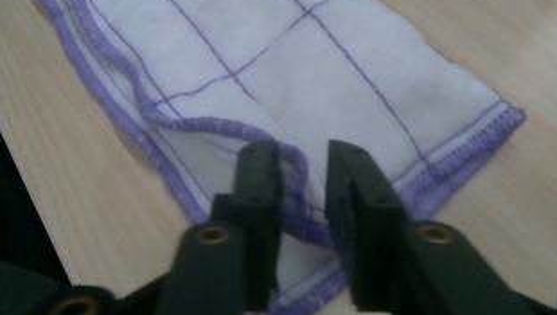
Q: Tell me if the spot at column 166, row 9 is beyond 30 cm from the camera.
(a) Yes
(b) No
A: b
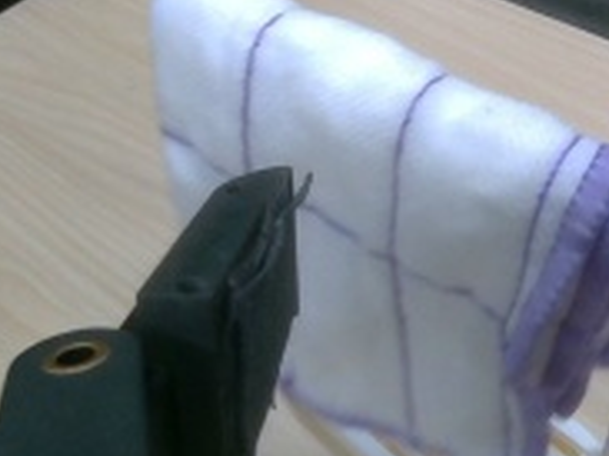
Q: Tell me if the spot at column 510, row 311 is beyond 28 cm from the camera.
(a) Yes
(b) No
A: b
